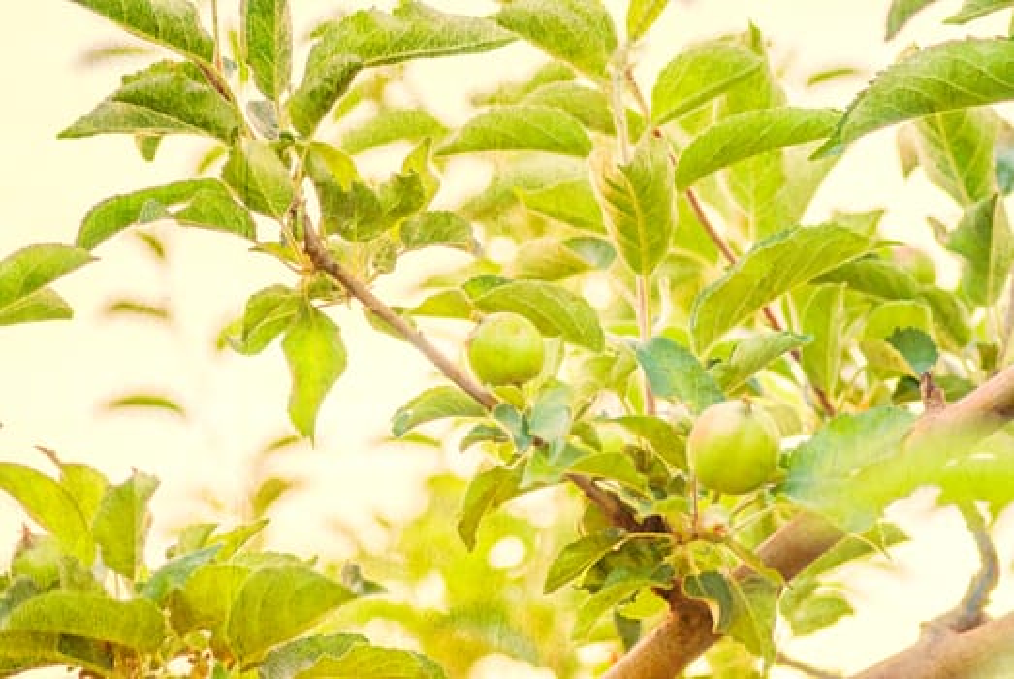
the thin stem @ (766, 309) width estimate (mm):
6
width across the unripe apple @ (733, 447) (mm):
37
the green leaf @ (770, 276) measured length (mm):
82
